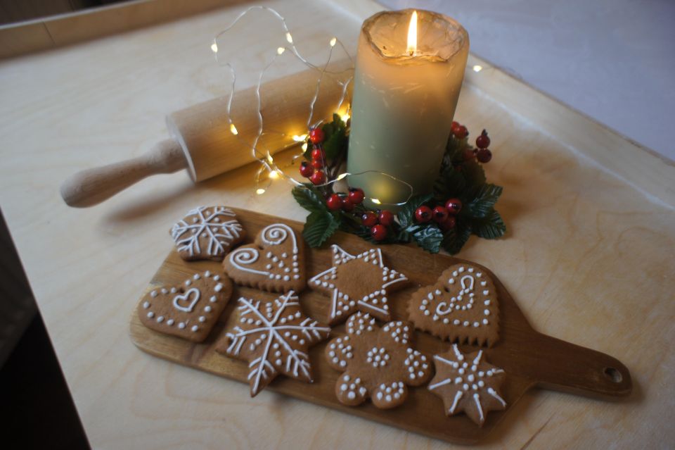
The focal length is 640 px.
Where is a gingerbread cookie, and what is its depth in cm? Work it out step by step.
Location: (272, 340)
Edge pixels: (216, 347), (330, 332)
Apparent span = sqrt((330 - 216)**2 + (347 - 332)**2) = 115 px
Physical span ~ 7.7 cm
Depth = focal length * physical span / apparent span = 640 * 7.7 / 115 = 42.9 cm
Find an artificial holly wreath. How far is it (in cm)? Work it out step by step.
Location: (417, 213)
Edge pixels: (294, 188), (495, 201)
Apparent span = sqrt((495 - 294)**2 + (201 - 188)**2) = 201 px
Physical span ~ 15.8 cm
Depth = focal length * physical span / apparent span = 640 * 15.8 / 201 = 50.3 cm
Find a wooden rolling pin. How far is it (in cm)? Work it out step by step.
Location: (214, 136)
Edge pixels: (65, 199), (349, 68)
Apparent span = sqrt((349 - 65)**2 + (199 - 68)**2) = 313 px
Physical span ~ 25.6 cm
Depth = focal length * physical span / apparent span = 640 * 25.6 / 313 = 52.3 cm
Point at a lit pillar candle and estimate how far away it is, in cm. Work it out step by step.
Location: (403, 100)
Edge pixels: (384, 203), (422, 11)
Apparent span = sqrt((422 - 384)**2 + (203 - 11)**2) = 196 px
Physical span ~ 13.6 cm
Depth = focal length * physical span / apparent span = 640 * 13.6 / 196 = 44.4 cm
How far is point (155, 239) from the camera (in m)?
0.50
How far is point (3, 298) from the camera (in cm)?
70.9
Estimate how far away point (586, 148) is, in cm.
57.5
